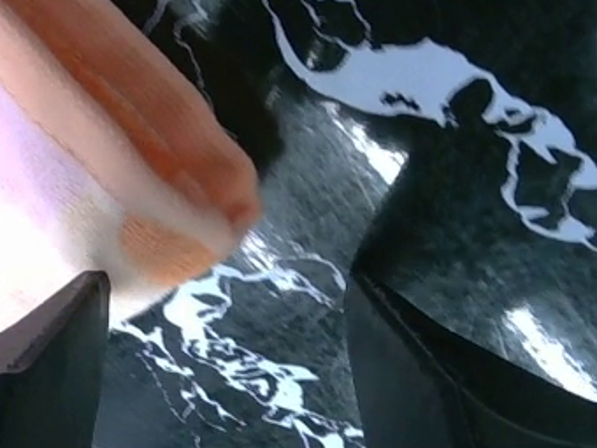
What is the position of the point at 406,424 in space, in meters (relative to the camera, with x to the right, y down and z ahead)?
(0.016, 0.029, 0.103)

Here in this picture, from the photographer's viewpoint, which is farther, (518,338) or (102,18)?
(518,338)

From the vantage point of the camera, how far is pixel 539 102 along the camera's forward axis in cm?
11.7

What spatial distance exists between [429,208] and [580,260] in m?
0.030

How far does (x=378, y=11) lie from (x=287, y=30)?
16 mm

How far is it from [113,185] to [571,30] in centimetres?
8.6

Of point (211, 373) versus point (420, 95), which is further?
point (211, 373)

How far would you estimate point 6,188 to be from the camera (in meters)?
0.148

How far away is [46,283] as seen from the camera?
0.166 metres

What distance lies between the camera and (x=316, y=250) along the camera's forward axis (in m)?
0.149

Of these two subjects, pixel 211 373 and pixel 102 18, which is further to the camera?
pixel 211 373

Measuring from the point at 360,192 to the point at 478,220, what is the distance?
0.023 meters

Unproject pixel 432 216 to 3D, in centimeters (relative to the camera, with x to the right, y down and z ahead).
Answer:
(2.6, -0.1, 13.7)

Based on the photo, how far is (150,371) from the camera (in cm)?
19.4

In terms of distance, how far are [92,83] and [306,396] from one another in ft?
0.329

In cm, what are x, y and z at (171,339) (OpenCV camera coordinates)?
(-3.4, 3.1, 18.2)

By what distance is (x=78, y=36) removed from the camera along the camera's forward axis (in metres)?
0.122

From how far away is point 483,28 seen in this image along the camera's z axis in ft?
0.363

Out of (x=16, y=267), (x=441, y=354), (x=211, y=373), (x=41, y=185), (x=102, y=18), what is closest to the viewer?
(x=441, y=354)

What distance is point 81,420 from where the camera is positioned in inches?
4.76

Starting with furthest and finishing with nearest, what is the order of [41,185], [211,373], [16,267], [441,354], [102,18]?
[211,373] > [16,267] > [41,185] > [102,18] > [441,354]

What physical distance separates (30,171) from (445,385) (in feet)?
0.323

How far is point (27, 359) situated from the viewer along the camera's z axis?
9.3 centimetres
